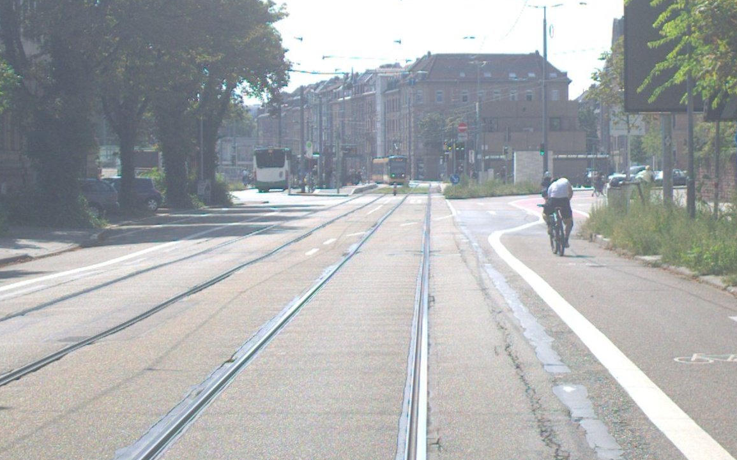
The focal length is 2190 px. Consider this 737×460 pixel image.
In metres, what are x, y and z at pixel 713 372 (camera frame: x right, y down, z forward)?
(2.62, 1.08, 16.57)

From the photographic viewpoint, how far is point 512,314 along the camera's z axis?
22.8 m

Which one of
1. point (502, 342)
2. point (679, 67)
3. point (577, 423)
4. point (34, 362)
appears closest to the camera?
point (577, 423)

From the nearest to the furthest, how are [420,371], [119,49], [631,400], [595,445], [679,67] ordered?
[595,445]
[631,400]
[420,371]
[679,67]
[119,49]

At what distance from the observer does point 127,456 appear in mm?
11858

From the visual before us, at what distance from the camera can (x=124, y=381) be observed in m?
16.0

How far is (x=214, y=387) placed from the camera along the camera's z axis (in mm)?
15703

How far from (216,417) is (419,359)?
160 inches

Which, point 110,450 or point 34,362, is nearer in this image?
point 110,450

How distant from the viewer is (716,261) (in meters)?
32.3

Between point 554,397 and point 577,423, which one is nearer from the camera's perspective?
point 577,423

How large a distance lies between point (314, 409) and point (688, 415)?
92.9 inches

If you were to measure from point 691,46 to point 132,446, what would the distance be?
36679 millimetres

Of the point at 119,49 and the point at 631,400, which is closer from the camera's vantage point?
the point at 631,400

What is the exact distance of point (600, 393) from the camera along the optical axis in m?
14.8

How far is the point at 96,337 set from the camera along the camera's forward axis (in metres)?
20.7

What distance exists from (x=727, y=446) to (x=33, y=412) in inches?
176

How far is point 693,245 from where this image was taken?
3567 cm

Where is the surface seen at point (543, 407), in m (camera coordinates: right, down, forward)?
(1.12, 1.13, 13.98)

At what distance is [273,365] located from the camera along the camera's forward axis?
17397mm

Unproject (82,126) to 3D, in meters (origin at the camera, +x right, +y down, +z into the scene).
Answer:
(-8.74, -3.15, 67.23)

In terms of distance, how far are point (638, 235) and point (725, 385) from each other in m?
29.9

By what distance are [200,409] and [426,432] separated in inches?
74.0
